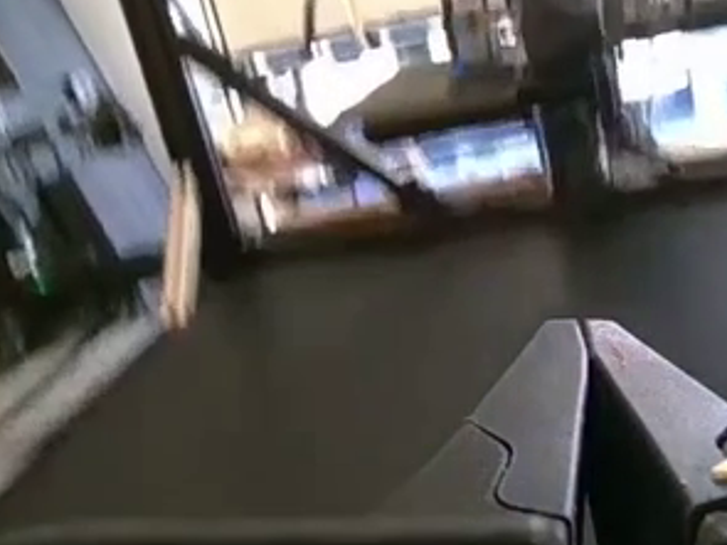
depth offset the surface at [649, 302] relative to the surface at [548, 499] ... 46.8 cm
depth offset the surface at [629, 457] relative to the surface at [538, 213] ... -67.9 cm
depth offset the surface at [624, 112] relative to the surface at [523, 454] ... 65.9 cm
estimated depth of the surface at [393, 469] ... 43.6 cm
